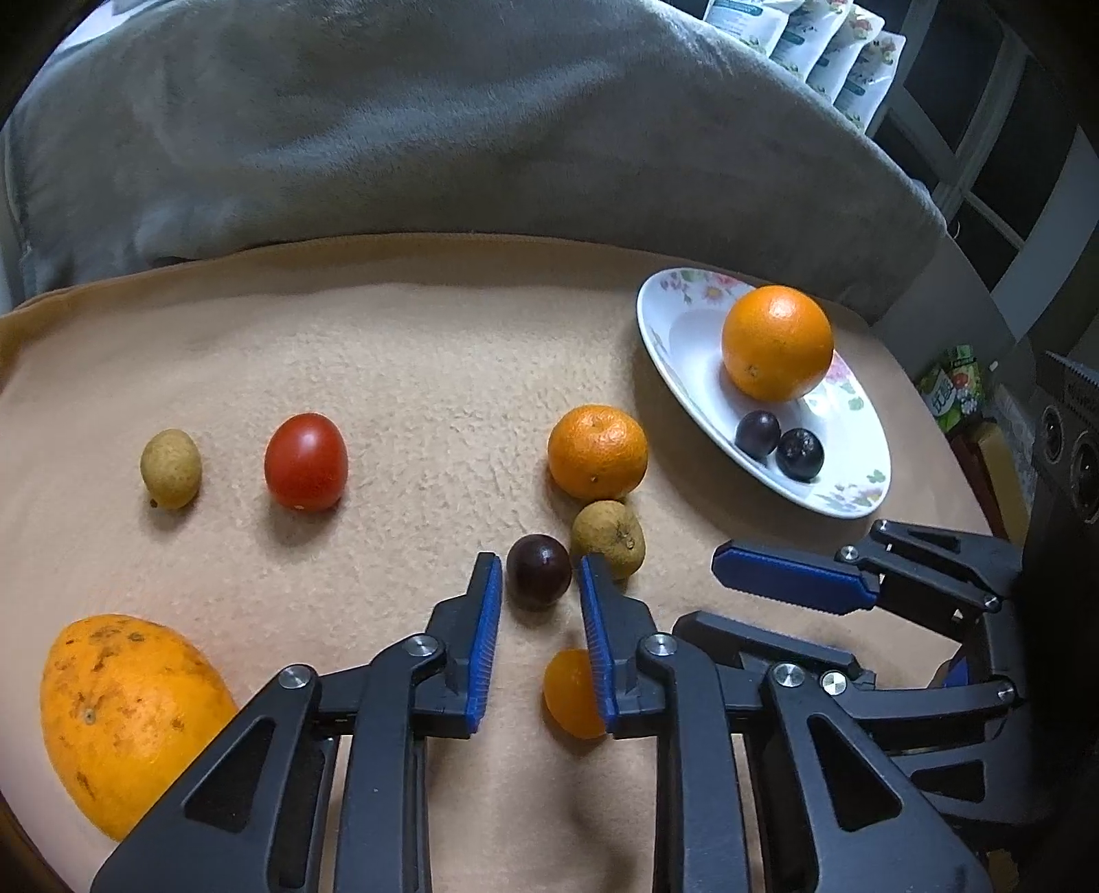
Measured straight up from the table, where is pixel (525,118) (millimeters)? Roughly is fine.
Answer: Measured up from the table, pixel (525,118) is at 92 mm.
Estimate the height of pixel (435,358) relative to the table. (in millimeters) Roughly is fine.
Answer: Measured up from the table, pixel (435,358) is at 0 mm.
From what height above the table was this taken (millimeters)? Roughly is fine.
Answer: The lens's height over the table is 137 mm.
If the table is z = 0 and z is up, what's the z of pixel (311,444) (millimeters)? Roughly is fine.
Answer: Measured up from the table, pixel (311,444) is at 23 mm.
